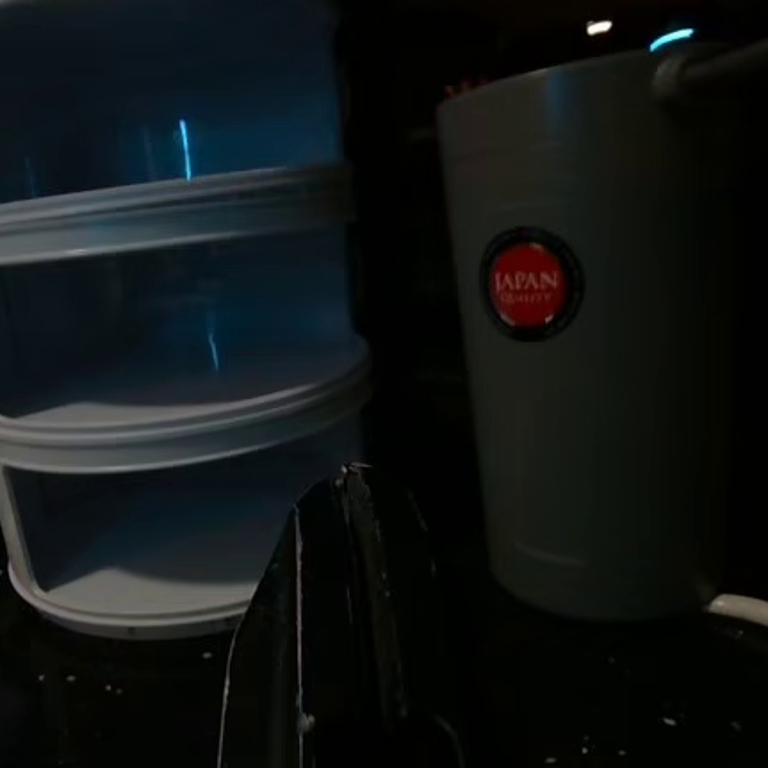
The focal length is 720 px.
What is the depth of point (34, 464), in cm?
34.6
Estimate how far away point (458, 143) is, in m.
0.313
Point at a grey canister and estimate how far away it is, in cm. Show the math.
Pixel: (590, 193)
Endpoints: (578, 62), (639, 618)
Apparent size = sqrt((639 - 578)^2 + (618 - 62)^2) = 559 px
Actual size: about 23.7 cm
Depth = focal length * actual size / apparent size = 720 * 23.7 / 559 = 30.5 cm
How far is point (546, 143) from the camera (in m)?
0.282
